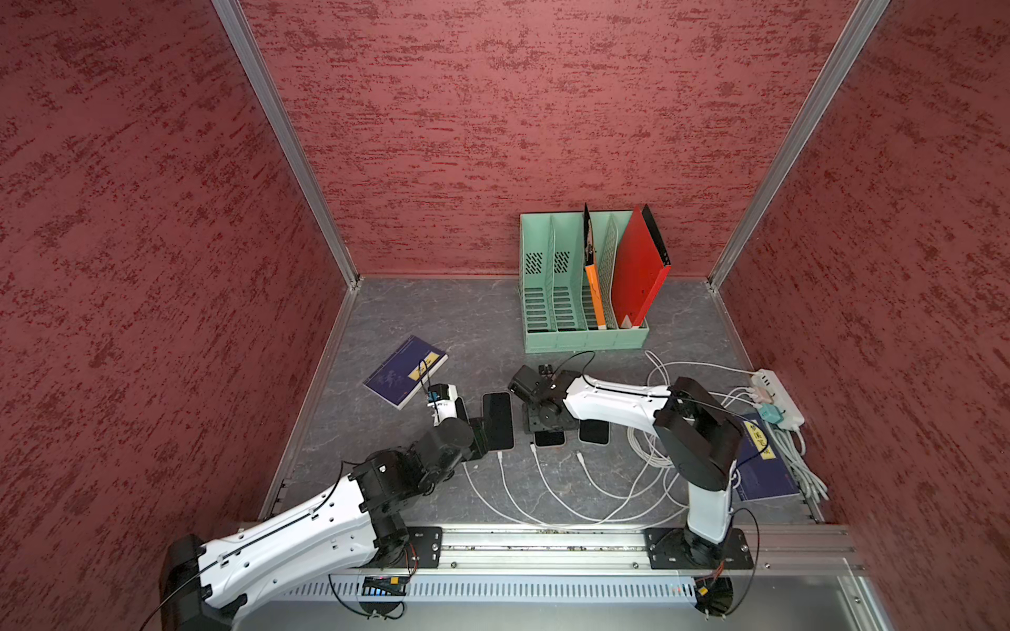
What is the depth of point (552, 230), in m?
1.03
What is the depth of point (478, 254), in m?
1.21
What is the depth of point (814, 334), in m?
0.87
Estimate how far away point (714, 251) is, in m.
1.19
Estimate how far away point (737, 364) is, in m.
1.05
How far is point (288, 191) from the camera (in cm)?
93.1
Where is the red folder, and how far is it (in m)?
(636, 266), 0.999 m
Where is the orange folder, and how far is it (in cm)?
(588, 240), 89.9 cm
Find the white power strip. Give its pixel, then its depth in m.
(792, 418), 0.900 m
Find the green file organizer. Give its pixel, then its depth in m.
(558, 308), 1.154 m
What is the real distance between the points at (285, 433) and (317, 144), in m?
0.71
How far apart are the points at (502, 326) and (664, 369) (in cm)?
46.3
